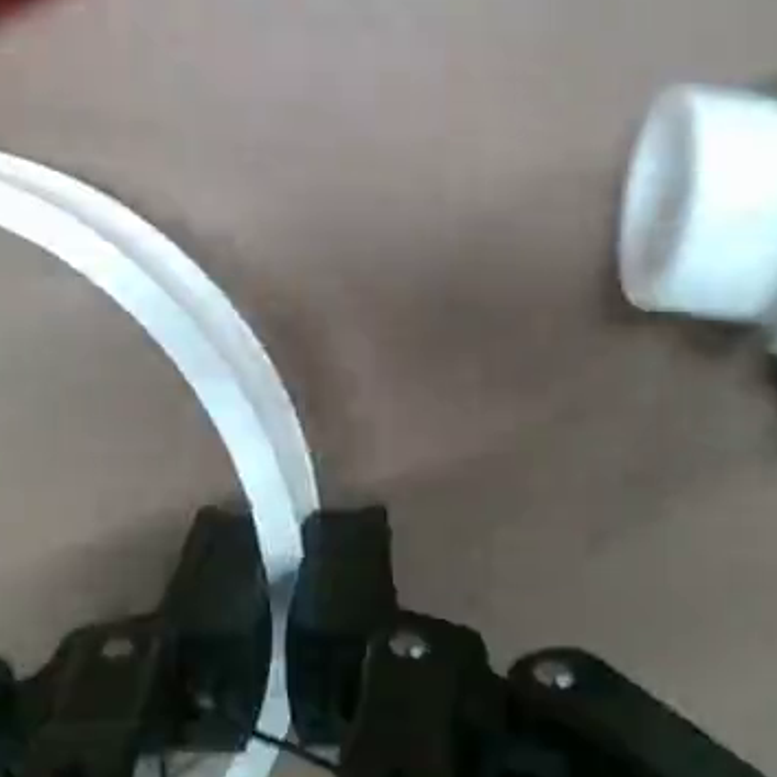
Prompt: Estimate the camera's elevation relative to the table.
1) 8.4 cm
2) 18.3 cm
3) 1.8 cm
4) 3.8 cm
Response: 2

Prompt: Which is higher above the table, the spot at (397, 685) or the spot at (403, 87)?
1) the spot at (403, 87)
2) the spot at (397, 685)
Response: 2

